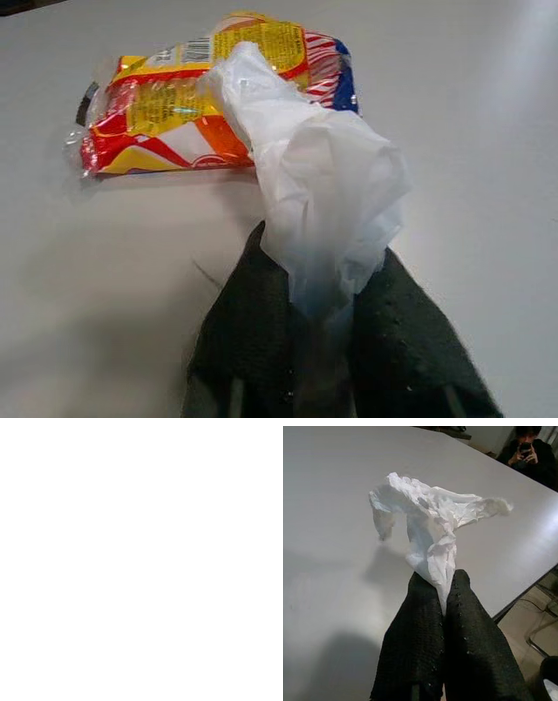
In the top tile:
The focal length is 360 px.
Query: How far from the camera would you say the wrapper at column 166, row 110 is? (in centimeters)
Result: Approximately 15.0 centimeters
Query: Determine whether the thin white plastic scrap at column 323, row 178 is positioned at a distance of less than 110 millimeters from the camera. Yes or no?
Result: Yes
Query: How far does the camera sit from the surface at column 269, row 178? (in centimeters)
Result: Approximately 7.7 centimeters
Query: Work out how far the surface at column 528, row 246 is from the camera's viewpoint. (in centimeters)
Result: Approximately 11.7 centimeters
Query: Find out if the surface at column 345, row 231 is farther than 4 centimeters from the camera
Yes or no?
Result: Yes
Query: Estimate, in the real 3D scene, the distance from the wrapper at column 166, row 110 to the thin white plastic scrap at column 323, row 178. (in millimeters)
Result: Approximately 102 millimeters
